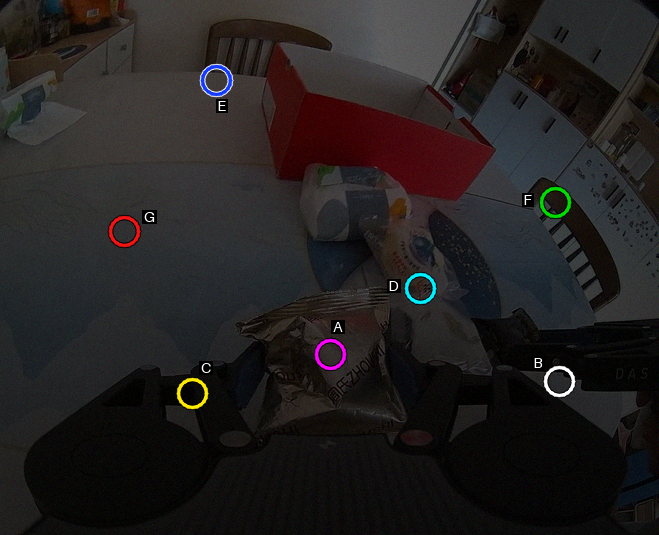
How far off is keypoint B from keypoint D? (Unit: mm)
256 millimeters

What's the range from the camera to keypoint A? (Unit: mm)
130 millimeters

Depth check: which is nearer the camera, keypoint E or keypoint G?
keypoint G

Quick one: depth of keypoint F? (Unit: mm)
771 millimeters

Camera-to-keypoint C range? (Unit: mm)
86 millimeters

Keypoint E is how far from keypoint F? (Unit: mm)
995 millimeters

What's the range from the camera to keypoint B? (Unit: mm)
296 millimeters

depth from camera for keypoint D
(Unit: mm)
259 millimeters

